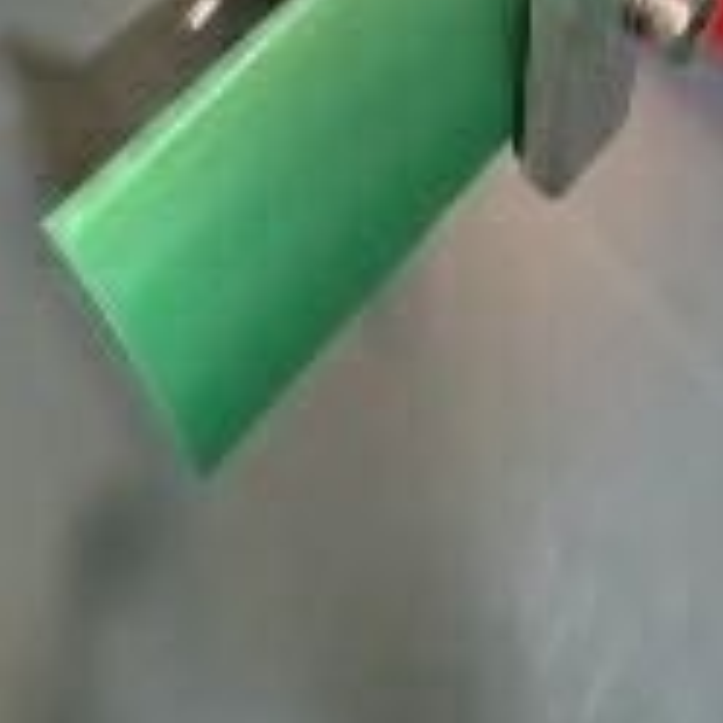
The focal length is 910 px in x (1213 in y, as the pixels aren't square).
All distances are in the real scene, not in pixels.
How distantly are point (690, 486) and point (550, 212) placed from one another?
0.301 ft

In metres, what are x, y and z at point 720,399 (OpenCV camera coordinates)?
(0.121, 0.010, 0.301)

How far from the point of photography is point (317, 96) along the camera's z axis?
4.81 inches

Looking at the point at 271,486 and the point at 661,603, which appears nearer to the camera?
the point at 661,603

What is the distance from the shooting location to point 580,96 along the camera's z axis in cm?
12.8

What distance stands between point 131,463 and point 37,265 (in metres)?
0.075

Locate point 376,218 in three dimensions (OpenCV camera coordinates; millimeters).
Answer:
(2, -15, 128)

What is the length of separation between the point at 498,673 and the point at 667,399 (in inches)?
3.56

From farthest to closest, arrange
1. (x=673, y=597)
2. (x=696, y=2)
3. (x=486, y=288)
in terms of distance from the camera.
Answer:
(x=486, y=288)
(x=673, y=597)
(x=696, y=2)

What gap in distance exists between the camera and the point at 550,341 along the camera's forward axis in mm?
315

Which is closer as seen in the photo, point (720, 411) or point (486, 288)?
point (720, 411)

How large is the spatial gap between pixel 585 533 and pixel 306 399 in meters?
0.098

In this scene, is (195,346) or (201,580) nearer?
(195,346)

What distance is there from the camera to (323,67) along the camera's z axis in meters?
0.123

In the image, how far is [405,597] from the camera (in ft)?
0.941

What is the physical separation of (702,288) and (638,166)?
4.6 centimetres

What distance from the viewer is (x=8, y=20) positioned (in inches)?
15.54

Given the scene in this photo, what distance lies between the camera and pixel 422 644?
281 mm

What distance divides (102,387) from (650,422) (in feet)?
0.612

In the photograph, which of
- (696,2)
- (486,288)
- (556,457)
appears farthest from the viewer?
(486,288)

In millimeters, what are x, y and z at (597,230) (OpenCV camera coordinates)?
(88, -36, 330)

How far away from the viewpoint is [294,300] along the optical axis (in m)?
0.124

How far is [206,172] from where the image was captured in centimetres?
11.9
